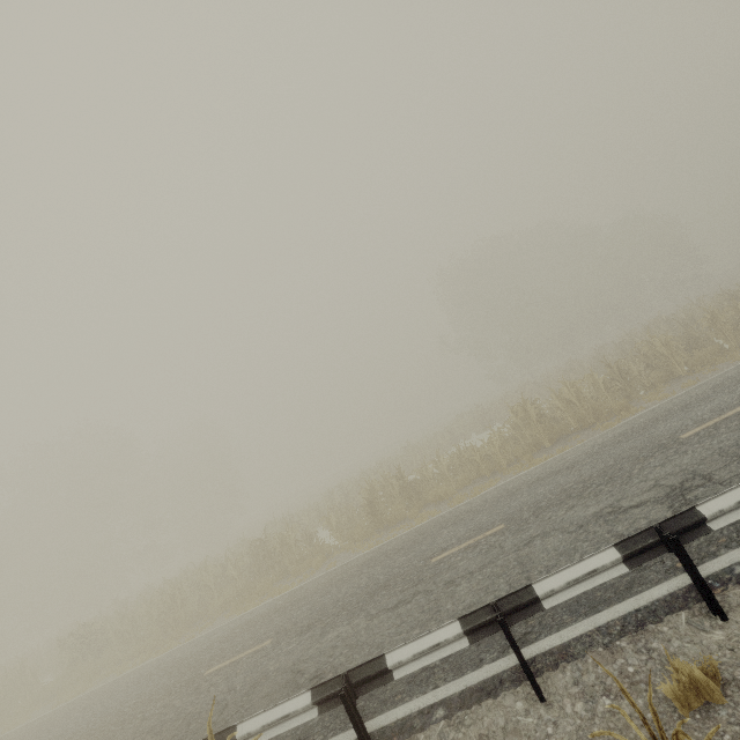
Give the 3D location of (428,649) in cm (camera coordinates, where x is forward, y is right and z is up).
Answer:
(431, 68, -325)

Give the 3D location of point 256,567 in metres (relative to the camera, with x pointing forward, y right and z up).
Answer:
(15.67, -4.82, -8.35)

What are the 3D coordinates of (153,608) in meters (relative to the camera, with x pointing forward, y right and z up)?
(15.38, -9.01, -9.92)

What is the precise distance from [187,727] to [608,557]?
7708 mm

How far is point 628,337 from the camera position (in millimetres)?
24719

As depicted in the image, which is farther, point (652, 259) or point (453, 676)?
point (652, 259)

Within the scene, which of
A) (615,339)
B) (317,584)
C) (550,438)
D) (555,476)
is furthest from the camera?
(615,339)

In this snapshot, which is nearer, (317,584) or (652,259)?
(317,584)

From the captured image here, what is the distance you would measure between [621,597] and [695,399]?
7704 millimetres

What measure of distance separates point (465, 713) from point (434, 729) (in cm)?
40

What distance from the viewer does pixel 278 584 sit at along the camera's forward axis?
14.2m

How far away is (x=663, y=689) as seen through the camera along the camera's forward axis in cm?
316

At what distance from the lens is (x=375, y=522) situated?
563 inches

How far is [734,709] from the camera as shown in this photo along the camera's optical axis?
9.80 feet

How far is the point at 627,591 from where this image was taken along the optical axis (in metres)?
4.54

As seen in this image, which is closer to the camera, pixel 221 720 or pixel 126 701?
pixel 221 720

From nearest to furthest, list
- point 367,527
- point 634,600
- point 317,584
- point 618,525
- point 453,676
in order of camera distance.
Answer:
point 634,600 → point 453,676 → point 618,525 → point 317,584 → point 367,527
